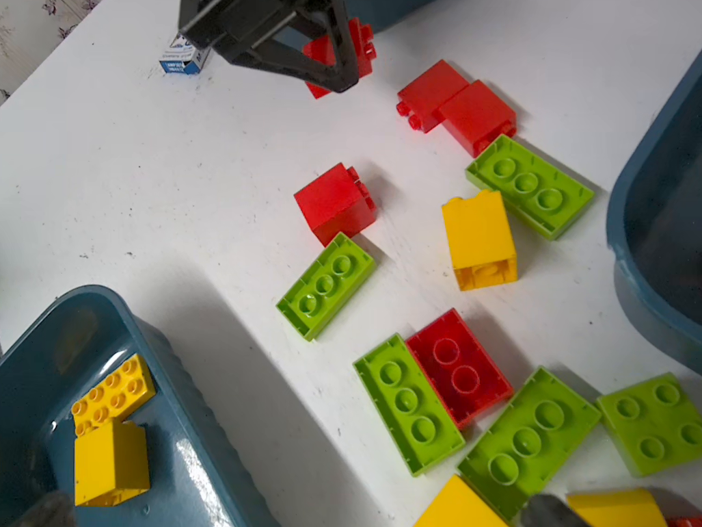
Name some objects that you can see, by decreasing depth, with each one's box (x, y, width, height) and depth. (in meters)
1. yellow toy brick: [71, 354, 84, 83]; 0.326 m
2. green toy brick: [277, 233, 98, 107]; 0.301 m
3. yellow toy brick: [75, 420, 75, 87]; 0.281 m
4. green toy brick: [466, 136, 128, 104]; 0.263 m
5. yellow toy brick: [442, 190, 76, 101]; 0.243 m
6. green toy brick: [354, 334, 111, 142]; 0.242 m
7. green toy brick: [459, 368, 143, 156]; 0.220 m

